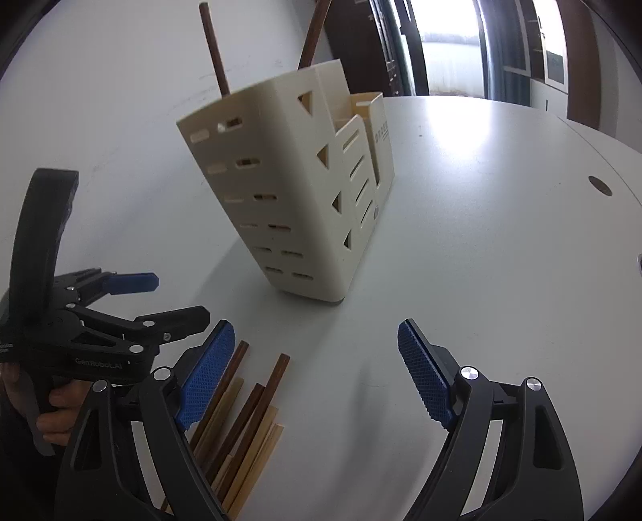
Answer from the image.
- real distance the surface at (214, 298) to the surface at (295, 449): 176 mm
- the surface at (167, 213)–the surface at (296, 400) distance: 489 mm
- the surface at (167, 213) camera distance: 460 mm
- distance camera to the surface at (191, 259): 309 mm
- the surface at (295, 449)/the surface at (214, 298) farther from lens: The surface at (214, 298)
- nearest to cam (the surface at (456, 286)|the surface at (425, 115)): The surface at (456, 286)
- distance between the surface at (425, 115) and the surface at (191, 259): 561 mm
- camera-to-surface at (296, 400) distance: 157 mm
